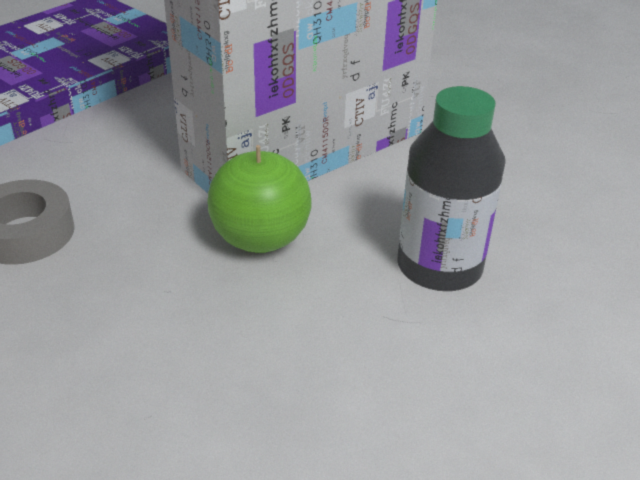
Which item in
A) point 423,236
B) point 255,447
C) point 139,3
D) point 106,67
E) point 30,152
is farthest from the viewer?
point 139,3

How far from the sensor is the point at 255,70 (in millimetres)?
455

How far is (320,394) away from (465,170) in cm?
13.3

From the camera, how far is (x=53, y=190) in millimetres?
487

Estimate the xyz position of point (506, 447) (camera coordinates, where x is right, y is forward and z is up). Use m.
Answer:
(0.086, 0.371, -0.096)

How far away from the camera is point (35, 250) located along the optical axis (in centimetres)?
46.0

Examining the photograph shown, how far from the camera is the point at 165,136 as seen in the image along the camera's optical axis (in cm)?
57.3

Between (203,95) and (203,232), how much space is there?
0.270ft

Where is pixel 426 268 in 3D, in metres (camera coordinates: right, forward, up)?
(0.059, 0.446, -0.016)

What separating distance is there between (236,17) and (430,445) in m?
0.24

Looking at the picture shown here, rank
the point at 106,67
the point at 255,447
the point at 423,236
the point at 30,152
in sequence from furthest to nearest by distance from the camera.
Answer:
the point at 106,67 → the point at 30,152 → the point at 423,236 → the point at 255,447

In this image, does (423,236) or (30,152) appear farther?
(30,152)

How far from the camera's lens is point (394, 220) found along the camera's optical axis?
0.50m

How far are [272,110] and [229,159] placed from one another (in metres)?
0.04

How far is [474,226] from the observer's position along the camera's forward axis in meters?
0.43

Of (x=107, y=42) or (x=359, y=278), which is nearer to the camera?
(x=359, y=278)

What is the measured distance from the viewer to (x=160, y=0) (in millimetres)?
760

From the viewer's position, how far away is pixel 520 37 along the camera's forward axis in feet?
2.35

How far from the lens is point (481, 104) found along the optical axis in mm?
402

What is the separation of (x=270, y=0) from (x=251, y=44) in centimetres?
2.6

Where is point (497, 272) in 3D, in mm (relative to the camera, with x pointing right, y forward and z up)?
(103, 467, -19)

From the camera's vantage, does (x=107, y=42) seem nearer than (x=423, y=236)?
No

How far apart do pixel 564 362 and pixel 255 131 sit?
0.22 metres
